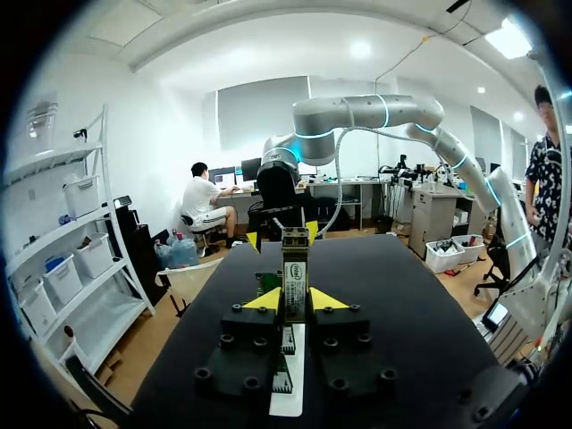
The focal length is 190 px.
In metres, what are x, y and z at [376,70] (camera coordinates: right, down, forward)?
(1.290, -2.335, 2.053)

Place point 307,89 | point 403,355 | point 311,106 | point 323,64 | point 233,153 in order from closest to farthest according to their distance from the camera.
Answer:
point 403,355, point 311,106, point 323,64, point 307,89, point 233,153

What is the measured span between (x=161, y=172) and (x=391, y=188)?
10.650 ft

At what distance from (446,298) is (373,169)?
2.833m

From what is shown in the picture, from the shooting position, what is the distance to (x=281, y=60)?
194.2 cm

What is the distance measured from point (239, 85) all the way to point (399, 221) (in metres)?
3.432

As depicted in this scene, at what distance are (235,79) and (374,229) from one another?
10.834 ft

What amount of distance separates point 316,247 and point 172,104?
2989mm

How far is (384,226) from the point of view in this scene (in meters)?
2.291

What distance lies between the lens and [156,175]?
195.3 cm

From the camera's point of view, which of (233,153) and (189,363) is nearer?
(189,363)

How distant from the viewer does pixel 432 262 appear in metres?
1.488

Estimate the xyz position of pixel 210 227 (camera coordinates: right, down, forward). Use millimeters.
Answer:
(-1071, 112, 2227)

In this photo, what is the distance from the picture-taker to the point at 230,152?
9.842 ft

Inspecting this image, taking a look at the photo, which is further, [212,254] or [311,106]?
[212,254]

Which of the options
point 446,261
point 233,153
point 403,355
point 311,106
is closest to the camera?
point 403,355

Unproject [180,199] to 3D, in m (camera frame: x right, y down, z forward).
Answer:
(-1.741, -0.289, 2.498)

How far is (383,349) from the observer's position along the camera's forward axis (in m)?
0.259

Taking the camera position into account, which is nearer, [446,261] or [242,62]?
[446,261]

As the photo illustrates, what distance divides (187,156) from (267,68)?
1897 millimetres

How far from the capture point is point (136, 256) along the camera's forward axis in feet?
3.919

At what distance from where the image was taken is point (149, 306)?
115.1 centimetres

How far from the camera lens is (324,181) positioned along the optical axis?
2.549m
